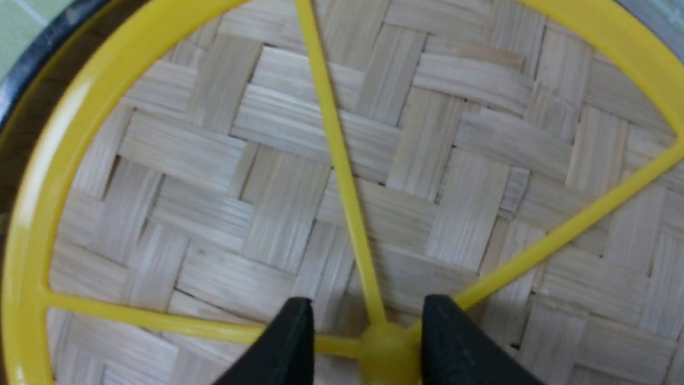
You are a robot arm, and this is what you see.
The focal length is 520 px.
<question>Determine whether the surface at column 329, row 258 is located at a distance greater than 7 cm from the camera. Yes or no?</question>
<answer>yes</answer>
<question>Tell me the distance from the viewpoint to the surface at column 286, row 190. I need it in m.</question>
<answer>Estimated at 0.134 m.</answer>
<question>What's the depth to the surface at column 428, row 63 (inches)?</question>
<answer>5.4 in, roughly.</answer>
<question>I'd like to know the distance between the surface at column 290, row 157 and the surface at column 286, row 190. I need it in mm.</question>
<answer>My estimate is 9 mm.</answer>
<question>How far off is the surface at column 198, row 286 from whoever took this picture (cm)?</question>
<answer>It's 13.2 cm away.</answer>
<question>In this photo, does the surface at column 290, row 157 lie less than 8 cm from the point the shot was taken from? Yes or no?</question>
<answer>no</answer>
